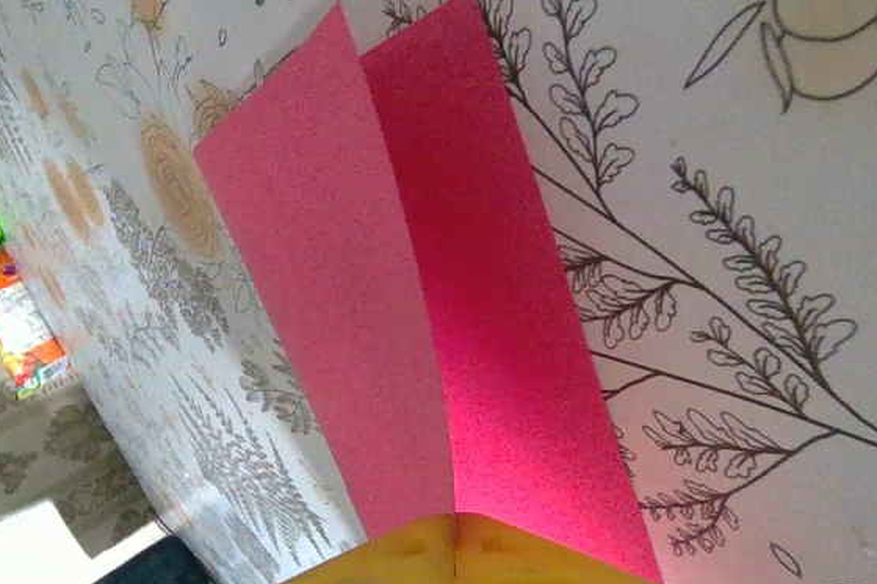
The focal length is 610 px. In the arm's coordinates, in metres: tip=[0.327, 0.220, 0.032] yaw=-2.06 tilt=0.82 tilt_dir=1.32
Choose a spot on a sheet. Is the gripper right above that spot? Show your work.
Sheet: pixel (332, 282)
Spot straight below the gripper: (524, 483)
Offset right in the picture ≈ -0.052 m
Offset up in the picture ≈ 0.017 m
Picture right, in the arm's axes = (cos(yaw), sin(yaw)) = (cos(-2.06), sin(-2.06)) = (-0.470, -0.883)
Picture up, in the arm's axes = (-sin(yaw), cos(yaw)) = (0.883, -0.470)
Move = offset right * picture right + offset up * picture up = -0.052 * (-0.470, -0.883) + 0.017 * (0.883, -0.470) = (0.039, 0.038) m
Goal = tip + move = (0.327, 0.220) + (0.039, 0.038) = (0.366, 0.258) m
Length of the move = sqrt(0.039^2 + 0.038^2) = 0.054 m
Lined up (within 0.02 m)? 0.054 >= 0.02, so no
